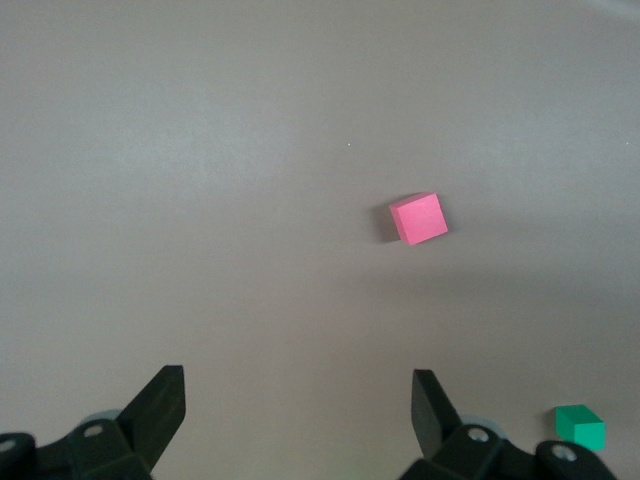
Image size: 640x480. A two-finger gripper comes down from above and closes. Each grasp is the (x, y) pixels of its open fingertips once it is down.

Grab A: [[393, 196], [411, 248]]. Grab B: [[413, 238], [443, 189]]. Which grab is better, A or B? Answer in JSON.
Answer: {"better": "A", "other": "finger_hits_object"}

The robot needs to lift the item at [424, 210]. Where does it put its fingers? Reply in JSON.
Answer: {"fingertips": [[415, 188], [420, 245]]}

